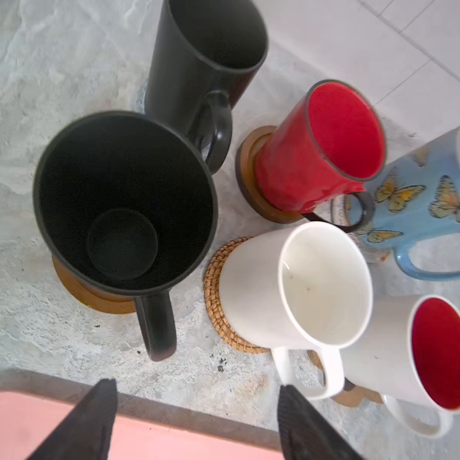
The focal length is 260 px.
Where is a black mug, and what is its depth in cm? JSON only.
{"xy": [120, 206], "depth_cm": 21.5}
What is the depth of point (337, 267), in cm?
20.7
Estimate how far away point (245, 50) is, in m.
0.211
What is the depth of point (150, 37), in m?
0.291
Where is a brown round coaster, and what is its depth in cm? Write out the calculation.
Location: (84, 296)
Opposite edges: (57, 274), (130, 313)
Apparent size = sqrt((130 - 57)^2 + (313 - 274)^2) = 83 px
Physical size: about 6.4 cm
Distance = focal length * physical size / apparent size = 260 * 6.4 / 83 = 20.0 cm
